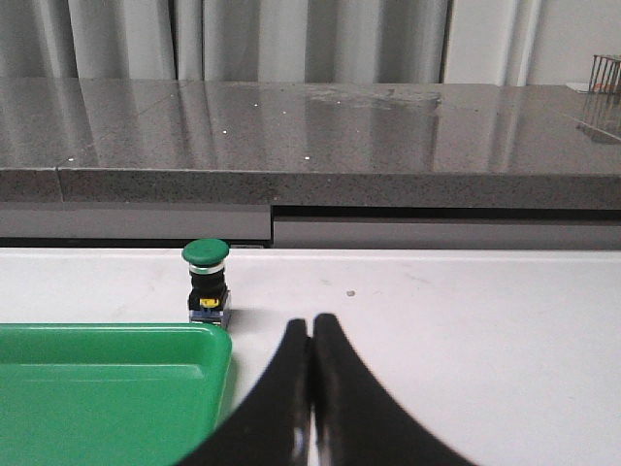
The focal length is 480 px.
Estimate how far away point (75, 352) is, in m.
0.382
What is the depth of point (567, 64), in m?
1.073
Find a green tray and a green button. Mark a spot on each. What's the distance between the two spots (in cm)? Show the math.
Green tray: at (95, 393), depth ≈ 35.7 cm
Green button: at (204, 252), depth ≈ 39.5 cm
Gap in the image plane ≈ 12.4 cm
Depth gap = 39.5 - 35.7 = 3.8 cm
Distance = √(gap in the image plane² + depth gap²) = √(12.4² + 3.8²) = 13.0 cm
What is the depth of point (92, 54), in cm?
106.6
